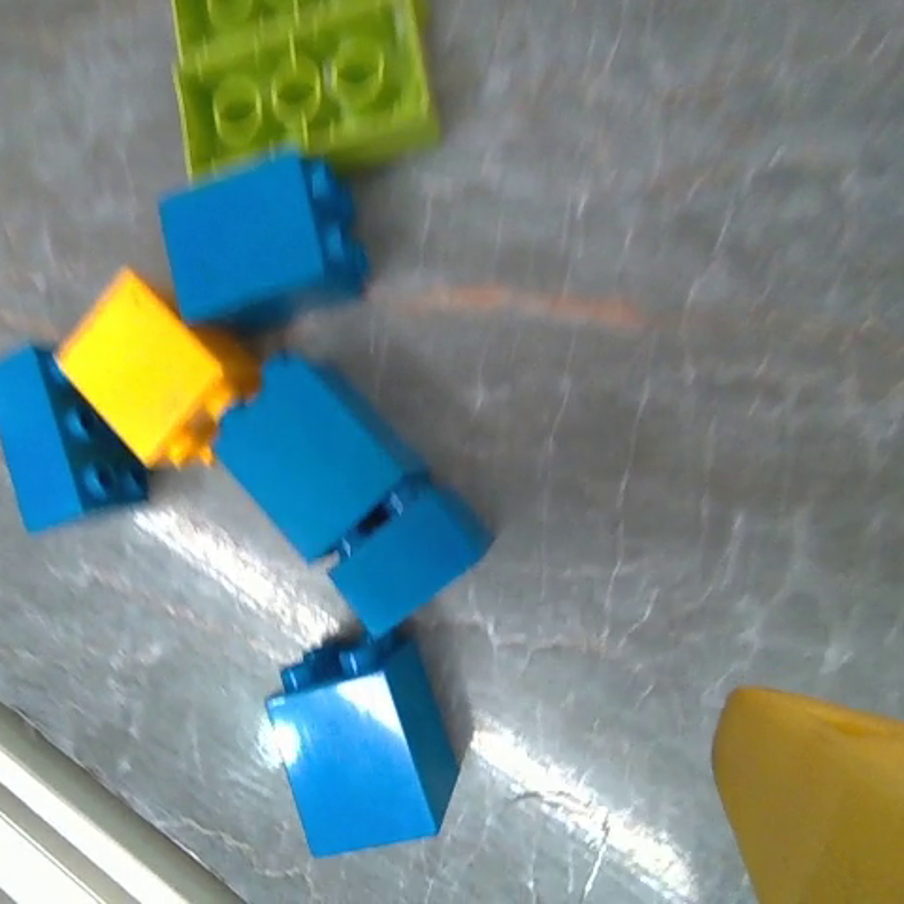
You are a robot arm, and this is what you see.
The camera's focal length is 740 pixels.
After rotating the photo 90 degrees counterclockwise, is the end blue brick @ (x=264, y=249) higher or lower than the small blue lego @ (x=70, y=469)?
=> Higher.
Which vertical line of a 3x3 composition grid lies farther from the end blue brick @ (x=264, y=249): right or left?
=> Right.
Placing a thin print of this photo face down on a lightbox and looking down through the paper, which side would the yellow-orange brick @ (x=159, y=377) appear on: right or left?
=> Right.
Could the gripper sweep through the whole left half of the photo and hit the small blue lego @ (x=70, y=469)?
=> Yes.
